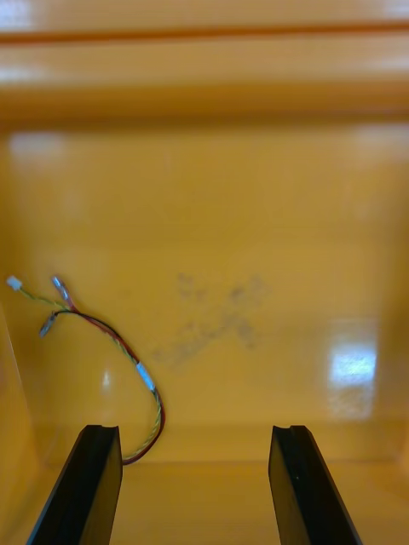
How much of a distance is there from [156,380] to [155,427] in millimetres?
44

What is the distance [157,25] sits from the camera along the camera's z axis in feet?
0.39

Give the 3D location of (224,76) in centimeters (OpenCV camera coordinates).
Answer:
(1.0, -7.4, 12.5)

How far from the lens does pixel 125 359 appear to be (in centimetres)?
24.3

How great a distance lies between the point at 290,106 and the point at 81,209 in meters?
0.13

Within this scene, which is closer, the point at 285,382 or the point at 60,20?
the point at 60,20

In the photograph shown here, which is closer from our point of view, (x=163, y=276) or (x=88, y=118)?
(x=88, y=118)

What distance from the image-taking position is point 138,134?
0.19 meters

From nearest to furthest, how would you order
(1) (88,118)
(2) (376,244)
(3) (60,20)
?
(3) (60,20)
(1) (88,118)
(2) (376,244)

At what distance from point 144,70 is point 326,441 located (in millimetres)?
287

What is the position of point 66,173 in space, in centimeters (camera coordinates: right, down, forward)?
(-7.8, -5.9, 19.8)

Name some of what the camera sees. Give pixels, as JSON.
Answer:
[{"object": "cable", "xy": [146, 375]}]

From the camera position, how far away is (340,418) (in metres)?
0.26

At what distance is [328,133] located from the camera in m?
0.19

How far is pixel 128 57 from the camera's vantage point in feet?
0.41

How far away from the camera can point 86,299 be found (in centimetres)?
22.7

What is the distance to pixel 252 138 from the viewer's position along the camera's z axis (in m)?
0.19

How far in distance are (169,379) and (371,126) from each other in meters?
0.21
